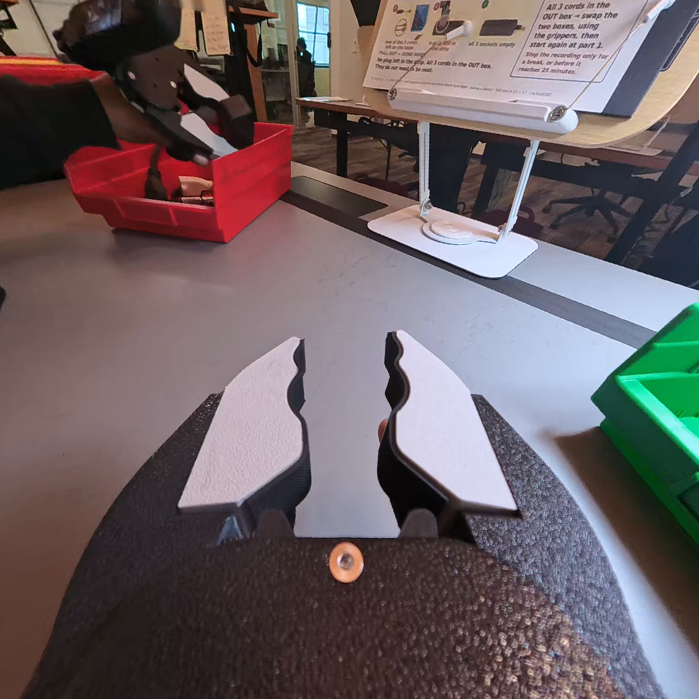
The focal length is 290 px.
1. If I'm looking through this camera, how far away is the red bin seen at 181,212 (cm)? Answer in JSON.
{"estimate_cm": 37.5}
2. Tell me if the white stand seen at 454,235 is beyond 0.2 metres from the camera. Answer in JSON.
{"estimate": true}
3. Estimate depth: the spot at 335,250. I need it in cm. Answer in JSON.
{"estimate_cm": 41.1}
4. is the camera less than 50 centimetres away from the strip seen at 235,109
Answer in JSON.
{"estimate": true}
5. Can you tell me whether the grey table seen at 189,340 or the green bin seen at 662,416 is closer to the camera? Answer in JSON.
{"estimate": "green bin"}
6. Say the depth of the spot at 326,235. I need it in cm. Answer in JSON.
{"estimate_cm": 44.5}
